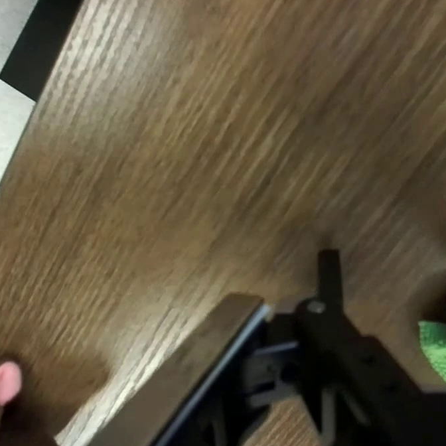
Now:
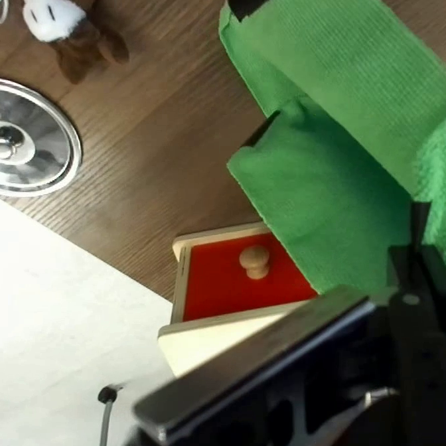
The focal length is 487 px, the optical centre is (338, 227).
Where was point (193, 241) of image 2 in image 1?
out of view
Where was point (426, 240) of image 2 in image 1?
moved
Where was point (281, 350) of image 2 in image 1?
on the gripper
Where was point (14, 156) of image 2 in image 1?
out of view
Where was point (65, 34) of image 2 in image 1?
out of view
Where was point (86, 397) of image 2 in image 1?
out of view
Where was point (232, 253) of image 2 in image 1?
out of view
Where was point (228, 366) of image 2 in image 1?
on the gripper
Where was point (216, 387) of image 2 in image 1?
on the gripper
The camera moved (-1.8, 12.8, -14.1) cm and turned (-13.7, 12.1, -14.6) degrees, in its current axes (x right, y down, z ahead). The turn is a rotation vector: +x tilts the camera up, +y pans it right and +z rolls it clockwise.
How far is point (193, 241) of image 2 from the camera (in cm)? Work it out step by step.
Same point in image 1: out of view, so can't triangulate
Depth: about 43.2 cm
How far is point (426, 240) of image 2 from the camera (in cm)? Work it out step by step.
Same point in image 1: it moved, so can't triangulate
Depth: about 16.0 cm
